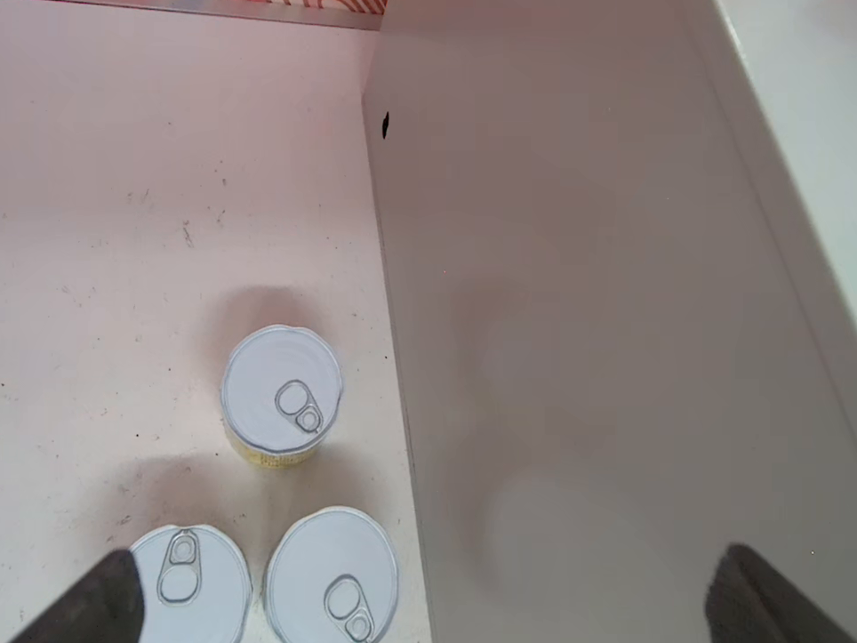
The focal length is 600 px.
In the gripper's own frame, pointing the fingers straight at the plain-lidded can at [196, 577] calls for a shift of 0.12 meters to the left and 0.20 meters down.
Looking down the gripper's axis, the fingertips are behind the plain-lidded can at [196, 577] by 0.15 meters.
